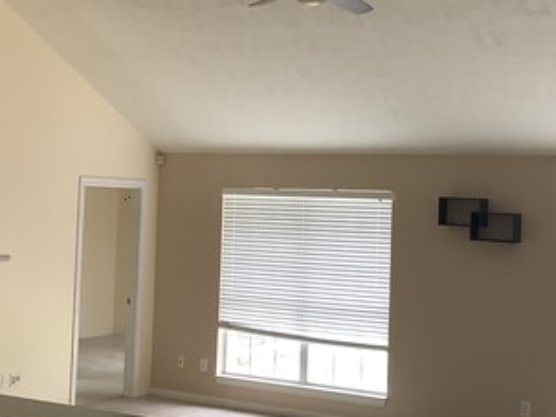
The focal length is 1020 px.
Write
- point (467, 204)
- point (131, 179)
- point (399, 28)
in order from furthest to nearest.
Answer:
1. point (131, 179)
2. point (467, 204)
3. point (399, 28)

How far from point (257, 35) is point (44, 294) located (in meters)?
2.93

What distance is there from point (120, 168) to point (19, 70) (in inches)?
60.3

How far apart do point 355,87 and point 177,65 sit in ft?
5.04

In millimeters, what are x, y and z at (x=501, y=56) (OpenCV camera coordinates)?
(1496, -1018, 6752)

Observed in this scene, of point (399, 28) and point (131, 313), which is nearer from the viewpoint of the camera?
point (399, 28)

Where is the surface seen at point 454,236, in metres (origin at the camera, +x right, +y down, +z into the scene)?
(1.42, 0.22, 8.24)

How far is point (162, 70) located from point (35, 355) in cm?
259

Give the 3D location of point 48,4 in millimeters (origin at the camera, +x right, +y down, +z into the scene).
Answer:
(-1832, -1626, 8036)

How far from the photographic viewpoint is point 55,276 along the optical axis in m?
8.70

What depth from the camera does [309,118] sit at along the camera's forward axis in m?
8.41

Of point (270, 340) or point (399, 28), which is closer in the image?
point (399, 28)

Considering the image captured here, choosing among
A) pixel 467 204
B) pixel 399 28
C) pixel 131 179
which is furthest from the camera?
pixel 131 179

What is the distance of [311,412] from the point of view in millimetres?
9049

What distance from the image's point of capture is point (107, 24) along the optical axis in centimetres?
805

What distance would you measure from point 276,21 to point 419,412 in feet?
11.3

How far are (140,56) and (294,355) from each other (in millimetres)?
3042

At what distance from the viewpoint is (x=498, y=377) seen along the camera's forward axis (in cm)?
803

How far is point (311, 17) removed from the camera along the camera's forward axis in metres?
6.99

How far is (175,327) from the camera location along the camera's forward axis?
9.85 m

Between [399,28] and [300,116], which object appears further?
[300,116]

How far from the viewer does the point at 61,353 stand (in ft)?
28.8

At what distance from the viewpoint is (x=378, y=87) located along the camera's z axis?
300 inches
